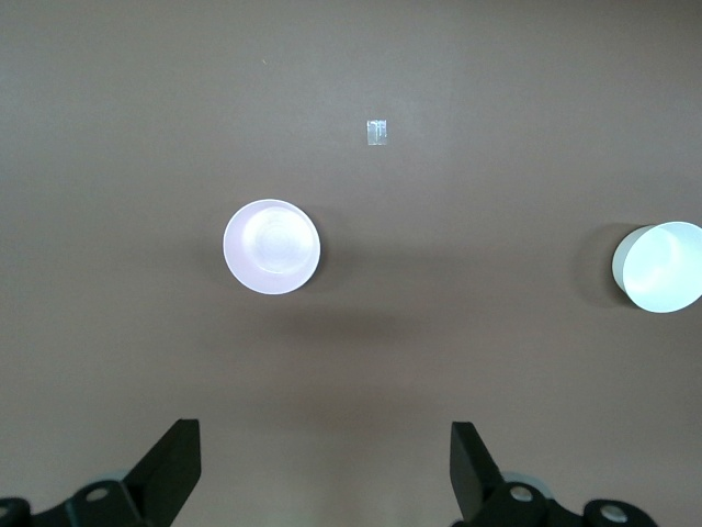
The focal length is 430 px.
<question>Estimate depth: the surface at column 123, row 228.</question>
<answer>It's about 22.3 in away.</answer>
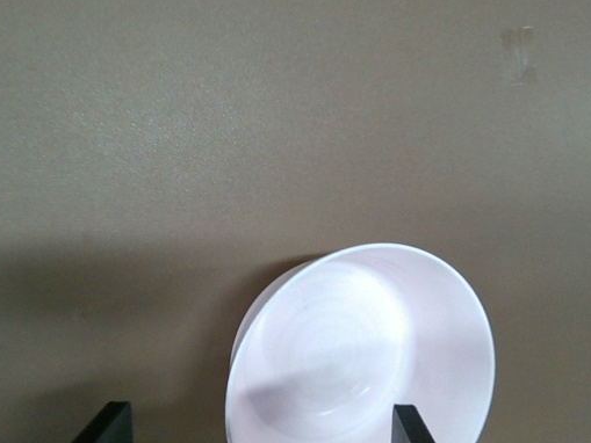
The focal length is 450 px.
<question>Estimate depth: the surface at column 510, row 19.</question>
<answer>It's about 9.8 in away.</answer>
